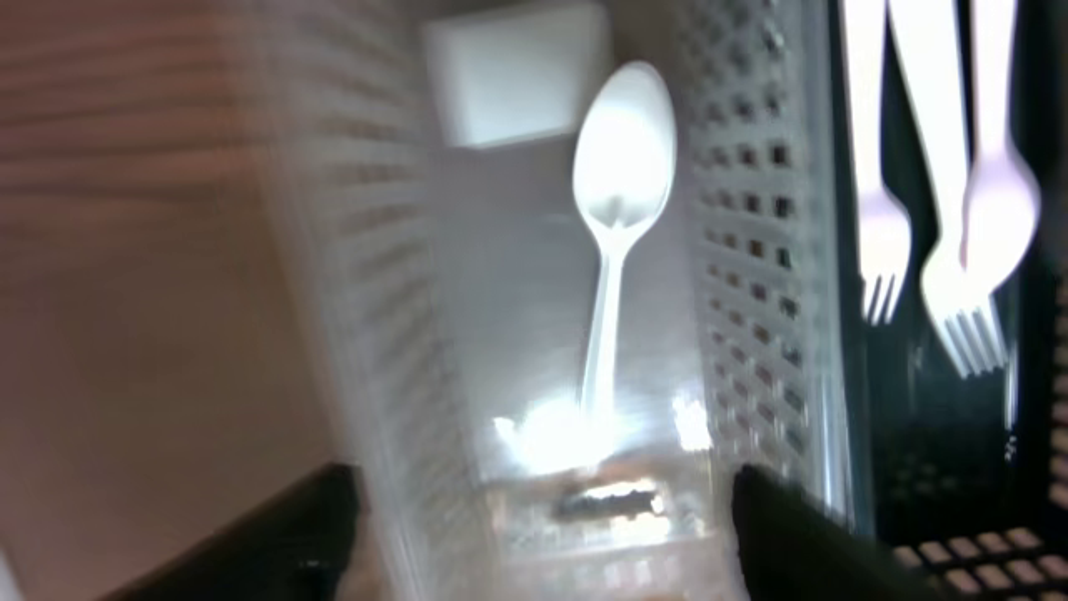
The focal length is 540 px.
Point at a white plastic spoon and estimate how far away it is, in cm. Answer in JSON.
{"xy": [624, 156], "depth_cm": 20.1}
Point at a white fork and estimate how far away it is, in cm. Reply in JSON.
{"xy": [962, 311], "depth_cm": 21.8}
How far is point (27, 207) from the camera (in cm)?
22.0
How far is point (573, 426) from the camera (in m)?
0.24
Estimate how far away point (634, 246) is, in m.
0.22
